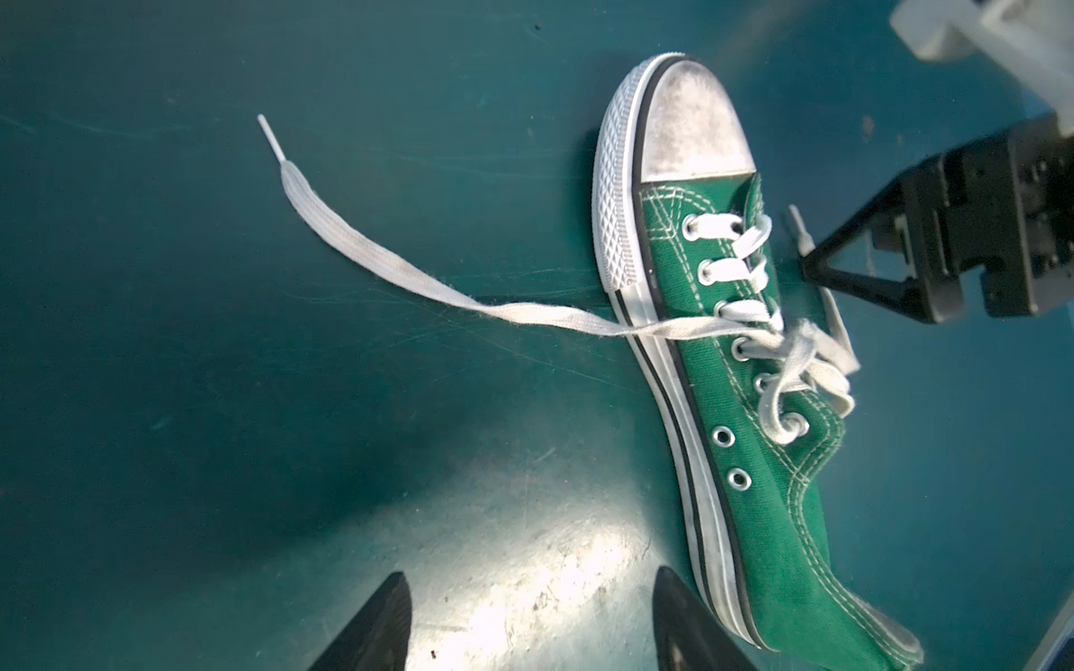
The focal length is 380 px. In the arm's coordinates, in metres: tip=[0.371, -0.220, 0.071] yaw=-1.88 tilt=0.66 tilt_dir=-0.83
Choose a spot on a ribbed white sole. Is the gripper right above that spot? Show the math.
Ribbed white sole: pixel (617, 243)
Spot straight below the gripper: (470, 512)
Error right in the image ~ 0.057 m
Error up in the image ~ 0.103 m
Image right, in the arm's axes = (cos(yaw), sin(yaw)) = (cos(-1.88), sin(-1.88)) = (-0.304, -0.953)
Image up, in the arm's axes = (-sin(yaw), cos(yaw)) = (0.953, -0.304)
Move = error right * image right + error up * image up = 0.057 * (-0.304, -0.953) + 0.103 * (0.953, -0.304) = (0.081, -0.086) m
Target = tip + move = (0.371, -0.220) + (0.081, -0.086) = (0.452, -0.306) m
Length of the move = sqrt(0.081**2 + (-0.086)**2) = 0.118 m
Lined up (within 0.02 m)? 0.118 >= 0.02, so no
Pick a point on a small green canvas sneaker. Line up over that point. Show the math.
Small green canvas sneaker: pixel (751, 390)
Spot straight below the gripper: (470, 512)
Error right in the image ~ 0.106 m
Error up in the image ~ 0.044 m
Image right, in the arm's axes = (cos(yaw), sin(yaw)) = (cos(-1.88), sin(-1.88)) = (-0.304, -0.953)
Image up, in the arm's axes = (-sin(yaw), cos(yaw)) = (0.953, -0.304)
Move = error right * image right + error up * image up = 0.106 * (-0.304, -0.953) + 0.044 * (0.953, -0.304) = (0.010, -0.114) m
Target = tip + move = (0.371, -0.220) + (0.010, -0.114) = (0.381, -0.334) m
Length of the move = sqrt(0.010**2 + (-0.114)**2) = 0.114 m
Lined up before moving (within 0.02 m)? 0.114 >= 0.02, so no
